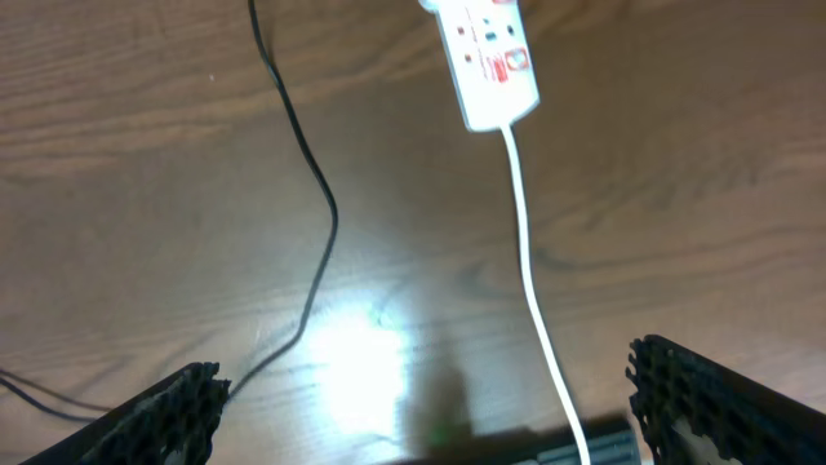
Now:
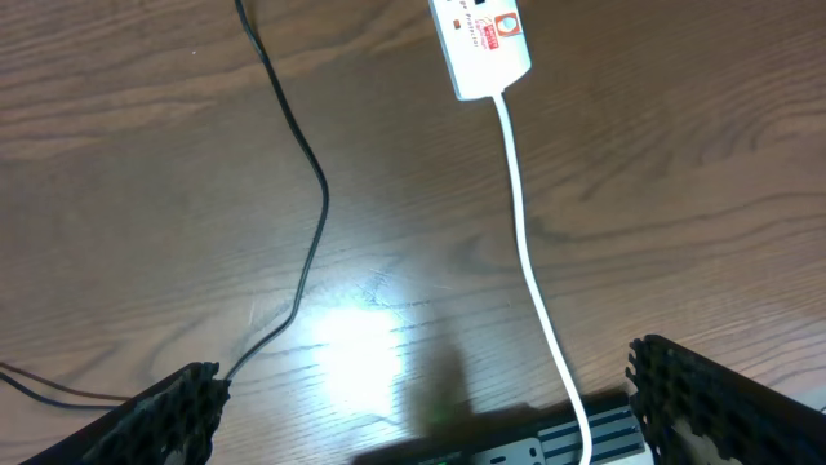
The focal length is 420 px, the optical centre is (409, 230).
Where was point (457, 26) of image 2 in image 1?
[468, 59]
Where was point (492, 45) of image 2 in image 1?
[501, 78]
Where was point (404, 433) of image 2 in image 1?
[405, 453]
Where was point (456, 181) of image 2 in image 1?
[463, 208]
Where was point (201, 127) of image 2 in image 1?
[216, 149]
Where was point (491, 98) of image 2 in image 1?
[499, 130]
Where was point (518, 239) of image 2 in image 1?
[521, 263]
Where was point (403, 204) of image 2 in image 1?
[410, 229]
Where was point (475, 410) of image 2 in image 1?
[476, 432]
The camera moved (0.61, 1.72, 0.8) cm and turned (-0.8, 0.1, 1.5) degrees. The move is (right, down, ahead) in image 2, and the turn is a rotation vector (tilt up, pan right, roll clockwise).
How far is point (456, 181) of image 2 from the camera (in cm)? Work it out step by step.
Match in image 1: (463, 208)
Lens distortion: small
With the camera's turn undone = (463, 208) rotated by (0.8, -0.1, -1.5) degrees = (462, 201)
Disparity in y = 201 - 181 = 20 px
Pixels from centre = 201 - 230 = -29 px
Depth = (focal length · move down - pixels from centre · move ahead) / disparity = (420 · 1.72 - (-29) · 0.8) / 20 = (722.4 - (-23.2)) / 20 = 745.6 / 20 = 37.3 cm
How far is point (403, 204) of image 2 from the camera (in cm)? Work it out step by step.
Match in image 1: (410, 229)
Lens distortion: small
With the camera's turn undone = (410, 229) rotated by (0.8, -0.1, -1.5) degrees = (409, 223)
Disparity in y = 223 - 204 = 19 px
Pixels from centre = 223 - 230 = -7 px
Depth = (focal length · move down - pixels from centre · move ahead) / disparity = (420 · 1.72 - (-7) · 0.8) / 19 = (722.4 - (-5.6)) / 19 = 728 / 19 = 38.3 cm
